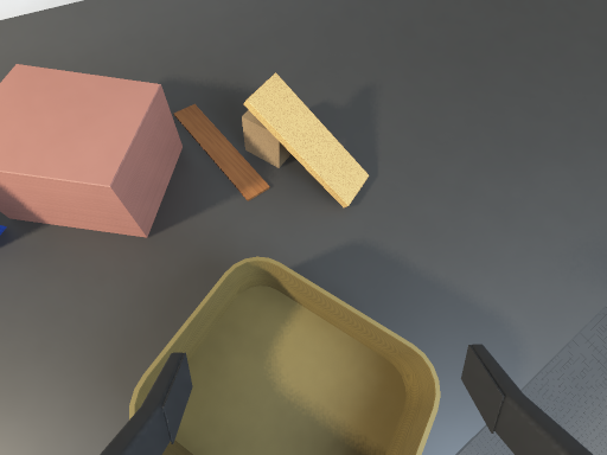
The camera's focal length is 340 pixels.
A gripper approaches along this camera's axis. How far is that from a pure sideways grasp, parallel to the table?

61°

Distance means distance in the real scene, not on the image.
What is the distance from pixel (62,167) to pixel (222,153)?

18 centimetres

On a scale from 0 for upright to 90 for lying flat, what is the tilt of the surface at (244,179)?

90°

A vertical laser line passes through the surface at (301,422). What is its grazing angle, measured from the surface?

90°

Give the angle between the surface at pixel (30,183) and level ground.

90°

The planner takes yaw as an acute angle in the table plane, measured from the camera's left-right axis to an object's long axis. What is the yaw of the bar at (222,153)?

51°

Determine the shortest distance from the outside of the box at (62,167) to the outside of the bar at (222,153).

2 centimetres

